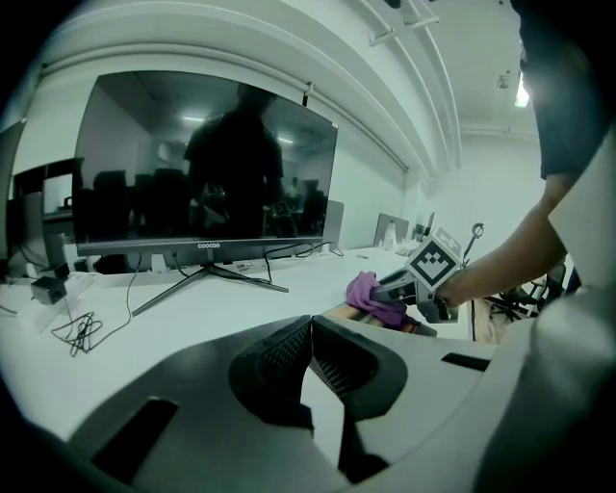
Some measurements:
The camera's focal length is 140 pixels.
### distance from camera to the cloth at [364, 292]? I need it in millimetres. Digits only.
284

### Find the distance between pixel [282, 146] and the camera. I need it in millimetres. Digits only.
291

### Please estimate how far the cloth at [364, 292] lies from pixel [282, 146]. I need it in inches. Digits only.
14.5

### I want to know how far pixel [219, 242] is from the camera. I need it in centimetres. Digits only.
27.6

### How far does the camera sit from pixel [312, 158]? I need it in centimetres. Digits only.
34.4

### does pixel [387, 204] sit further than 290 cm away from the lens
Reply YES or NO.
NO

